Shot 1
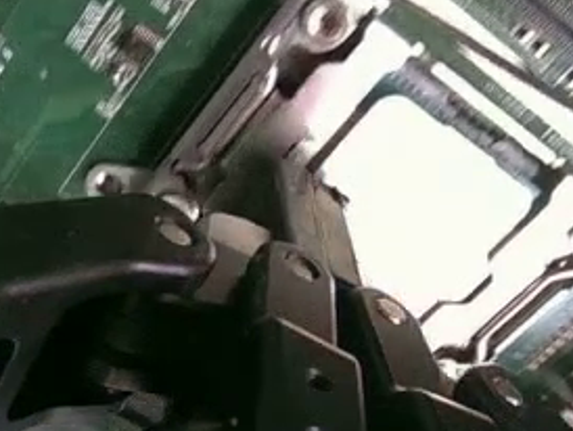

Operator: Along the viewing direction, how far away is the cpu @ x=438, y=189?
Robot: 16.0 cm
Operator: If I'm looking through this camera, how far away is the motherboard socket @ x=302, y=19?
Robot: 14.4 cm
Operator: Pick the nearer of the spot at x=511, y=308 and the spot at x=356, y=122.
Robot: The spot at x=356, y=122
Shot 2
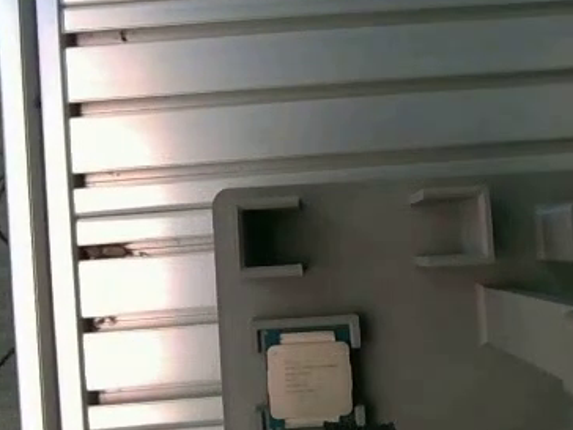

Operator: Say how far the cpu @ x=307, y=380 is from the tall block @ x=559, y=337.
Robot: 14.2 cm
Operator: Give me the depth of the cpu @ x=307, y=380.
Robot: 32.1 cm
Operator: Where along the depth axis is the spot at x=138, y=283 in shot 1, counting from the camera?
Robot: 10.6 cm
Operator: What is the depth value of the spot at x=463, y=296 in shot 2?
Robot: 33.4 cm
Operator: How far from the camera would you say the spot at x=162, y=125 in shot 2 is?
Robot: 34.9 cm
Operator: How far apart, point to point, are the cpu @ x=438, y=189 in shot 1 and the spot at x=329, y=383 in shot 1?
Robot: 7.4 cm
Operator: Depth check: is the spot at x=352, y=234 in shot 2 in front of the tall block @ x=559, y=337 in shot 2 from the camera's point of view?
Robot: No
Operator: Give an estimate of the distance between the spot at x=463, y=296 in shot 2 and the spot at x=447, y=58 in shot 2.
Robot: 13.3 cm
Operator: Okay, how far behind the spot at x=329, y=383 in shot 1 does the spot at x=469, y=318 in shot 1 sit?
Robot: 8.4 cm
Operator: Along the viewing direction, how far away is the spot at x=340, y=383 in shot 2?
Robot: 32.0 cm
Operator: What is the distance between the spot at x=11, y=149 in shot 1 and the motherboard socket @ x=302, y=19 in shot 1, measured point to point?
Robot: 6.2 cm
